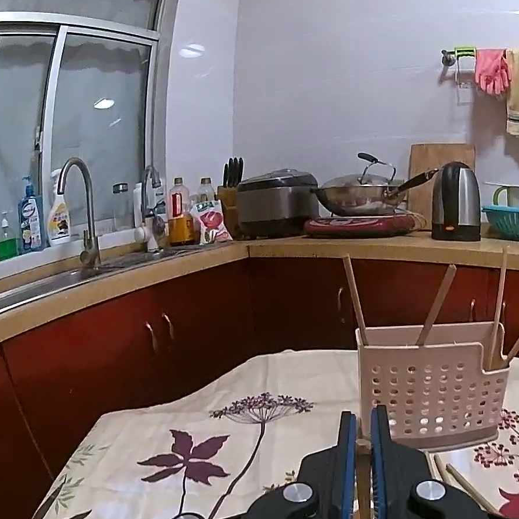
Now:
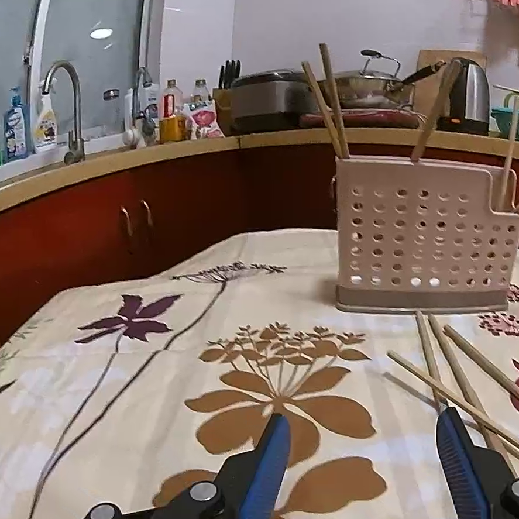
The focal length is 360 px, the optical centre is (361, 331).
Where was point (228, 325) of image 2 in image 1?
[276, 469]
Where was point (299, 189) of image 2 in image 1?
[308, 300]
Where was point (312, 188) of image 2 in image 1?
[319, 299]
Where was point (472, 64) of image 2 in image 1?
[463, 168]
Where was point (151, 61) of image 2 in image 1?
[156, 151]
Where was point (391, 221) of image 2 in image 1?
[403, 390]
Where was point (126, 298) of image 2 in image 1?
[175, 434]
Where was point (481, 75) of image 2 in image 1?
[471, 178]
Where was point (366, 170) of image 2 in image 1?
[383, 354]
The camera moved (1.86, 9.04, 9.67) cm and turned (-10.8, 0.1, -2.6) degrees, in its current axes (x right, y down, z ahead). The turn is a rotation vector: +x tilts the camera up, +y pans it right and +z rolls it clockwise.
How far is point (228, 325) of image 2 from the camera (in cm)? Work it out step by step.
In image 1: (276, 469)
Lens distortion: too large to triangulate
Depth by eye ≈ 33.0 cm
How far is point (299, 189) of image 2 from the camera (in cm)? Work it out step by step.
In image 1: (308, 300)
Lens distortion: too large to triangulate
Depth by eye ≈ 91.4 cm
